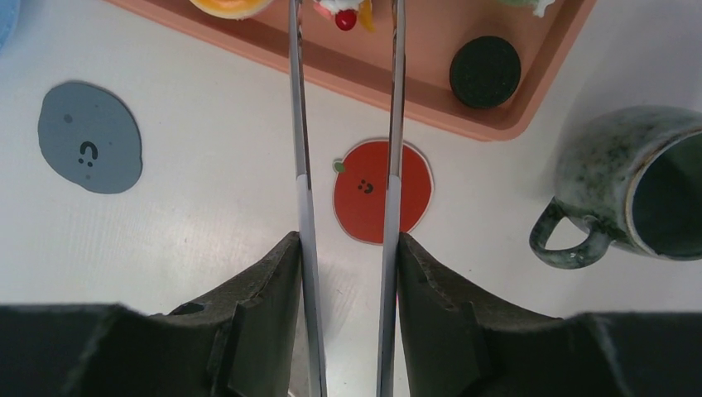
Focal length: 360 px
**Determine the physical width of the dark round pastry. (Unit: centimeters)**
4.6 centimetres.

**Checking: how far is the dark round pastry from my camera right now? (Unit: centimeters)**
23.7 centimetres.

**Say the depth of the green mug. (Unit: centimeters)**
19.9 centimetres.

